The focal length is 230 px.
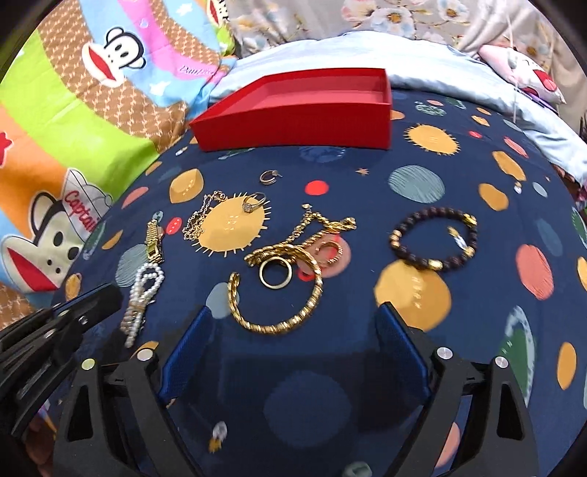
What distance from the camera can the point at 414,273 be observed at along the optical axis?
125mm

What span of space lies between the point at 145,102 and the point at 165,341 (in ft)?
1.727

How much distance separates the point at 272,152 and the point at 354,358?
0.690ft

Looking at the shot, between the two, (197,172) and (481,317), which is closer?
(481,317)

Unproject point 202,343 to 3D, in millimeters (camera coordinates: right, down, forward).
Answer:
(-45, 48, 99)

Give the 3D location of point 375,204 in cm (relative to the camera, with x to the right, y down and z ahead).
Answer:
(6.2, -3.2, 16.5)

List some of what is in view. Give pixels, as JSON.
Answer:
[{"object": "gold bangle", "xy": [278, 293]}]

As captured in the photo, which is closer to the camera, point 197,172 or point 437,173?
point 437,173

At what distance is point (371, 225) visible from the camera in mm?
153

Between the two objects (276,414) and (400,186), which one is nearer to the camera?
(276,414)

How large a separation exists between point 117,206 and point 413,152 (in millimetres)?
394

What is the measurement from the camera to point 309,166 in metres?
0.205

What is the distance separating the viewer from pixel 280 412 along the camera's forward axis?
0.094m

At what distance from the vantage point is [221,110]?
0.288 meters

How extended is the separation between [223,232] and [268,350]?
0.102 meters

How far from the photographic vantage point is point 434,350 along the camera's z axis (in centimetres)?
6.7

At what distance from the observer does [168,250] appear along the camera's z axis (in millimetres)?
178

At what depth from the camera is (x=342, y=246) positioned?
0.148m
